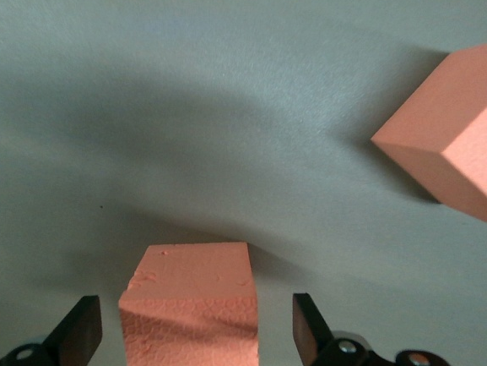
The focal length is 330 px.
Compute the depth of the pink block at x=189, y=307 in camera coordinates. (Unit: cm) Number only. 13.5
